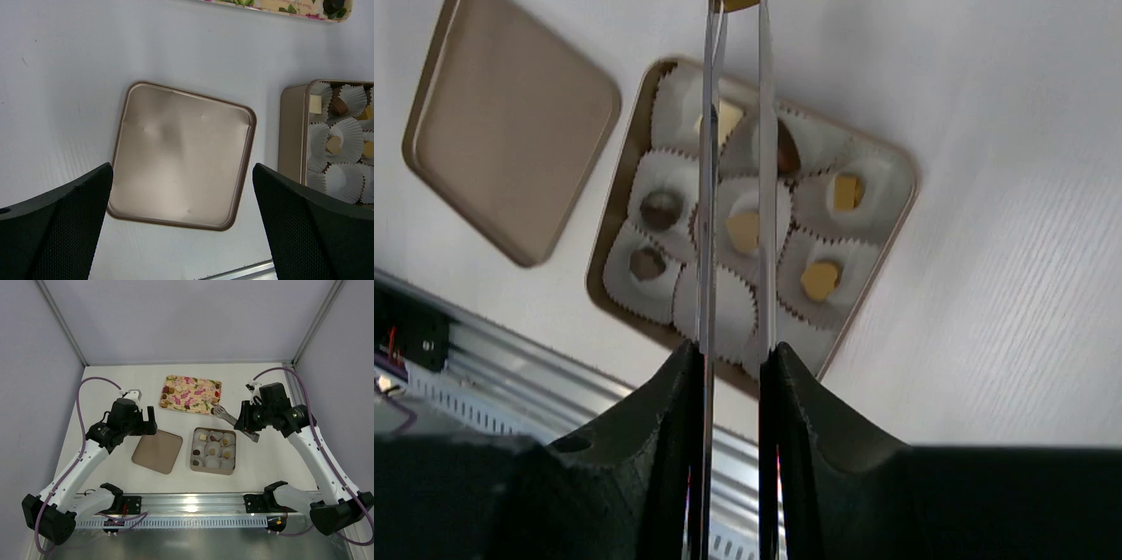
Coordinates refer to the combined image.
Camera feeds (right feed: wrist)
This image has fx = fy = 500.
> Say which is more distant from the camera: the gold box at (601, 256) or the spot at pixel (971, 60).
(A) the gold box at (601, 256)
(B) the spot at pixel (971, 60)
(A) the gold box at (601, 256)
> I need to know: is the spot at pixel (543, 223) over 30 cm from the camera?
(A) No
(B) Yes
(B) Yes
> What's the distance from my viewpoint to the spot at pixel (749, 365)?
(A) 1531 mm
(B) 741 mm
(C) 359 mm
(C) 359 mm
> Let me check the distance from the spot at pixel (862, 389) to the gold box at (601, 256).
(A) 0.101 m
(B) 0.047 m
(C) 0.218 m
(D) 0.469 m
(C) 0.218 m
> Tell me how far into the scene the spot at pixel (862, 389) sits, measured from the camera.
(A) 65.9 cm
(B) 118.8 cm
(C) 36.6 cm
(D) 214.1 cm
(C) 36.6 cm
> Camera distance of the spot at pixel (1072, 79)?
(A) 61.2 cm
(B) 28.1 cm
(B) 28.1 cm
